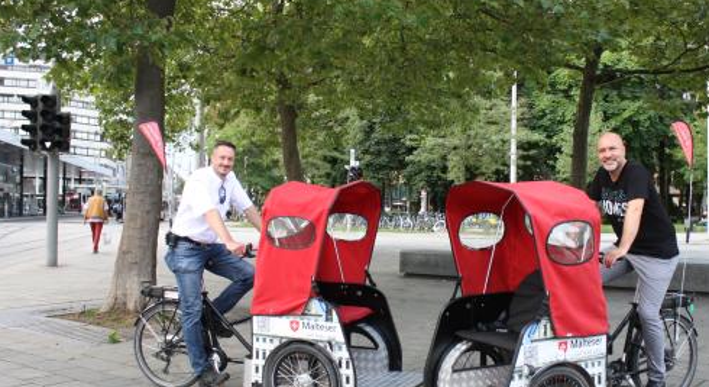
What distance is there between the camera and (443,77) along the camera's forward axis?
14039 millimetres

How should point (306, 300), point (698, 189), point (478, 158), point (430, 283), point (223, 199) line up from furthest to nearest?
point (698, 189)
point (478, 158)
point (430, 283)
point (223, 199)
point (306, 300)

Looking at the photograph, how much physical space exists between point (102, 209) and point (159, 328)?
58.6 ft

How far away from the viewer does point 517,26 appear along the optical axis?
409 inches

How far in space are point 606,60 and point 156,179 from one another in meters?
22.4

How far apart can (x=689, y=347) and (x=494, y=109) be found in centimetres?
3988

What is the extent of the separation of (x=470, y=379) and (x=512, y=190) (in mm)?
1308

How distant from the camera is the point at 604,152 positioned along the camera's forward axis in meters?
5.47

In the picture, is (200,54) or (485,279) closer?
(485,279)

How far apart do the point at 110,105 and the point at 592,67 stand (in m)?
9.81

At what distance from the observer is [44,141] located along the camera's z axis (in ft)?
54.1

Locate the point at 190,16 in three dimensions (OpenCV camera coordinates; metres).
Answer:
(-2.67, -2.88, 13.29)

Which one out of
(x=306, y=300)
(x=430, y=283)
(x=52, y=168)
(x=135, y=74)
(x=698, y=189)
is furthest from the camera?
(x=698, y=189)

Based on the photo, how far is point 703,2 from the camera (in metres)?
10.5

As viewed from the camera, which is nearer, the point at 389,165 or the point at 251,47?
the point at 251,47

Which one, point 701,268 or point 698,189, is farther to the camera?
point 698,189

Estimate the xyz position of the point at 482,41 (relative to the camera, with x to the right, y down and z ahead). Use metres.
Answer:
(1.88, -2.23, 11.63)

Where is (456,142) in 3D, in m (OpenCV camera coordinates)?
(5.63, -2.79, 43.63)

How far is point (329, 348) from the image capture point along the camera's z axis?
5.38m

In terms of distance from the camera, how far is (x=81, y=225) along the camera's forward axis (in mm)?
50152

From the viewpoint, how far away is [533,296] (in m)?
5.27

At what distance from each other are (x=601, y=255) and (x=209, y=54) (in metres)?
11.1

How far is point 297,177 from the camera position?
17.2m
